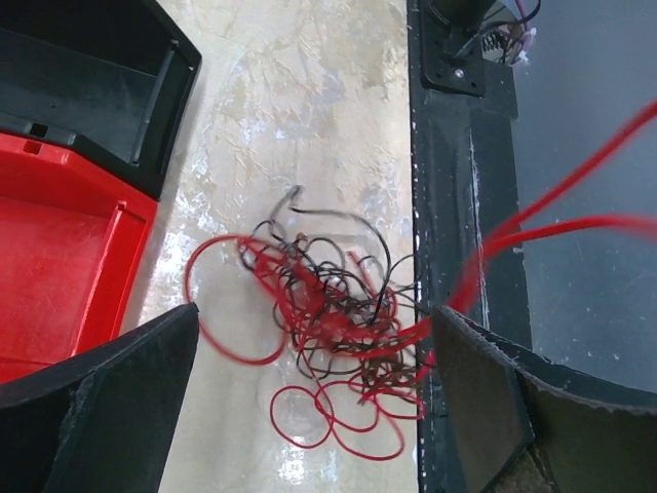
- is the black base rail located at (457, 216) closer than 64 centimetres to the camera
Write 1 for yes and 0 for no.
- 1
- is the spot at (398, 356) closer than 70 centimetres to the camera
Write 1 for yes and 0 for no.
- 1
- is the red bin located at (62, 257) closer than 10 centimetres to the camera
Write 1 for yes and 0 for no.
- 0
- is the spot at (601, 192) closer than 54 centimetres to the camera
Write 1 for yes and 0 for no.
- 1
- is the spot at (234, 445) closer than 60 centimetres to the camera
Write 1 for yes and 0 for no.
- 1
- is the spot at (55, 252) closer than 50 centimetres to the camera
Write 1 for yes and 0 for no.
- 1
